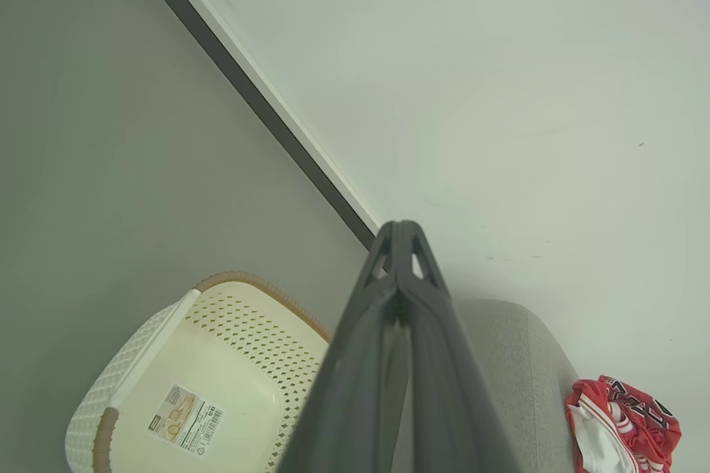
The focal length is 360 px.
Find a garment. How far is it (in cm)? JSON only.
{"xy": [627, 433], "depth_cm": 54.5}
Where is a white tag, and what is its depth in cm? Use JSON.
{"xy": [186, 419], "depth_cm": 44.3}
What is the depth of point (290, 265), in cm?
65.7
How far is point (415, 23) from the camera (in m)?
0.54
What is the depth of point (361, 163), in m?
0.70
